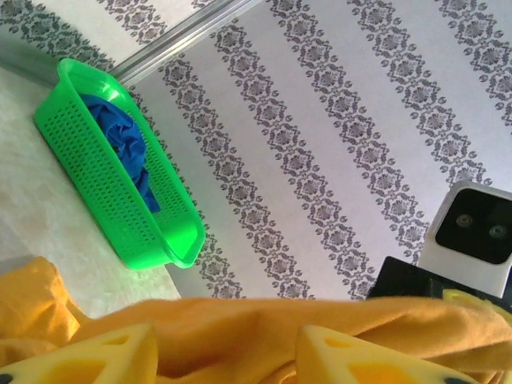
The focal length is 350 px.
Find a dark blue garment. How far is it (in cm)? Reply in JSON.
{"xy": [116, 124], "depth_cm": 57.4}
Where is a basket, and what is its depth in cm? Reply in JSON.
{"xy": [147, 240], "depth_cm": 53.4}
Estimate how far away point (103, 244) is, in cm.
55.1
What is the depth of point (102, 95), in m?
0.67
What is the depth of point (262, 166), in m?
0.74
